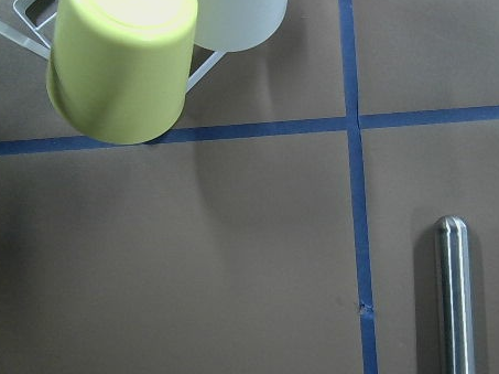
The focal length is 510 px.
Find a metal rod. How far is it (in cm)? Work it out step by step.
Location: (451, 235)
Edge pixels: (445, 340), (472, 338)
Apparent span = sqrt((472 - 445)^2 + (340 - 338)^2) = 27 px
Actual span ≈ 1.8 cm
Distance from the camera = focal length * actual span / apparent span = 510 * 1.8 / 27 = 34.0 cm
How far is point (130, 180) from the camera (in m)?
0.371
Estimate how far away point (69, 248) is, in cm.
37.2
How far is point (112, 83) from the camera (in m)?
0.234
